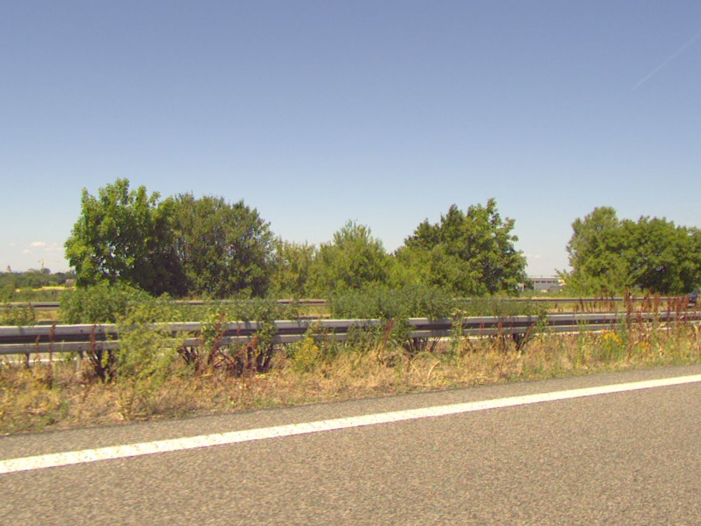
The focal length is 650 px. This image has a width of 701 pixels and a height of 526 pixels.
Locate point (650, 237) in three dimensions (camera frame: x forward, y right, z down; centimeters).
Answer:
(6146, 2577, -215)

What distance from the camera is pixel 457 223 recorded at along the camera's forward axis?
1968 inches

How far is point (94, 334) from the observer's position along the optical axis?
23.7 feet

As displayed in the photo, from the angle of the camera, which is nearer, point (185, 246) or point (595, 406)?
point (595, 406)

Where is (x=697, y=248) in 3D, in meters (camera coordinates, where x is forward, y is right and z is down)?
(65.69, 31.54, -1.32)

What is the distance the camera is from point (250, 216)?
36974mm

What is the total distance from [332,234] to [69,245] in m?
17.6

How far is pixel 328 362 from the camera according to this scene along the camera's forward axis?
8.04 meters

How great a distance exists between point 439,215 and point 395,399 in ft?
141

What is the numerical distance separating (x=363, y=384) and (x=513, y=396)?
1719mm

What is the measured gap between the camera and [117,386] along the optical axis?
6126mm

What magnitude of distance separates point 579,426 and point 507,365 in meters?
3.53

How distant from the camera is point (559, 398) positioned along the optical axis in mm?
7808

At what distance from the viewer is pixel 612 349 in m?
11.7

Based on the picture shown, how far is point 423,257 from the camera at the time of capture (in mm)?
46148

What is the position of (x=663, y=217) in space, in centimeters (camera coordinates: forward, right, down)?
(6427, 2798, -397)

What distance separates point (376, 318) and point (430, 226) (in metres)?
40.2

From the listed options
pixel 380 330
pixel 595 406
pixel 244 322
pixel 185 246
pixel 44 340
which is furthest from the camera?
pixel 185 246

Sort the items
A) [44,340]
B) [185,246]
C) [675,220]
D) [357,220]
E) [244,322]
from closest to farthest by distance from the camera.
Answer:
[44,340] → [244,322] → [185,246] → [357,220] → [675,220]

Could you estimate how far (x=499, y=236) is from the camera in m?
50.2

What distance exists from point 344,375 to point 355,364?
0.63ft

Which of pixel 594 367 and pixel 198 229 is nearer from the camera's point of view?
pixel 594 367

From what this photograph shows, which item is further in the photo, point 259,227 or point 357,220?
point 357,220
